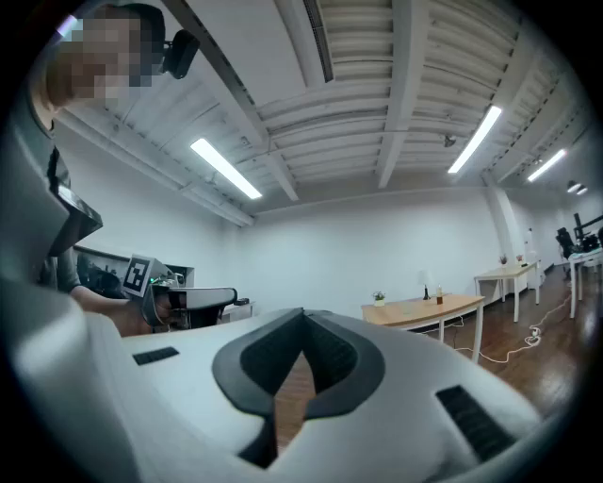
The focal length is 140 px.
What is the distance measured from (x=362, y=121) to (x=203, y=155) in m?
1.854

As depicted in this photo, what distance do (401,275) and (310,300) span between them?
1621 millimetres

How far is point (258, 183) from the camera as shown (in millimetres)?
2593

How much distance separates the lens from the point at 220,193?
9.116ft

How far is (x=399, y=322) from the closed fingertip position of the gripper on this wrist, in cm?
123.1

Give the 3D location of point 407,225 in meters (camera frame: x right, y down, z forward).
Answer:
(1.856, -0.217, 2.173)

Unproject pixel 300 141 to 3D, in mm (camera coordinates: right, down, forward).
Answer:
(-28, -1328, 1727)

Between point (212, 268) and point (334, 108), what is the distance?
342.6 cm

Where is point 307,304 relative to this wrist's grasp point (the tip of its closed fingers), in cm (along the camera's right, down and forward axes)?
(10.4, 111.8, 228.6)

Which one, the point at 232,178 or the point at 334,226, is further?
the point at 334,226

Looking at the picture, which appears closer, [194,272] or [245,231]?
[194,272]

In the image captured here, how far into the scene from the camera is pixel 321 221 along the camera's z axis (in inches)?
103.71

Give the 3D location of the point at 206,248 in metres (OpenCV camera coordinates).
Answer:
(-1.969, 0.213, 2.620)

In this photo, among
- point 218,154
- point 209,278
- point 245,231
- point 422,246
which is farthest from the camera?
point 245,231

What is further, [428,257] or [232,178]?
[428,257]

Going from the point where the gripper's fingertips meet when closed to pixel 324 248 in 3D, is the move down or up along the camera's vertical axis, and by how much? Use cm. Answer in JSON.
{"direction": "down", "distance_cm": 13.1}

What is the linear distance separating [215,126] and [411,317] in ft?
9.408

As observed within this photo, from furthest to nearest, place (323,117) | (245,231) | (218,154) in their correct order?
(245,231), (323,117), (218,154)

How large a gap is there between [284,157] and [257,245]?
1801mm

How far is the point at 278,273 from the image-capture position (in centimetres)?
266.6

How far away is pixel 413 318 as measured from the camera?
2.856 feet

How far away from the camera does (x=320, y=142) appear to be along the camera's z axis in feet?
5.779

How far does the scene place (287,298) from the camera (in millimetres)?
2509

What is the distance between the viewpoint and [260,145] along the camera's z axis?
1476 mm

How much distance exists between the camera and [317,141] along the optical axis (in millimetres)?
1569

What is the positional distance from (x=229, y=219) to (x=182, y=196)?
1.009 metres

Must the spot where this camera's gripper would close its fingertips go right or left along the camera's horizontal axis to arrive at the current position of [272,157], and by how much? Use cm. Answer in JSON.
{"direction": "left", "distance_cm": 36.8}
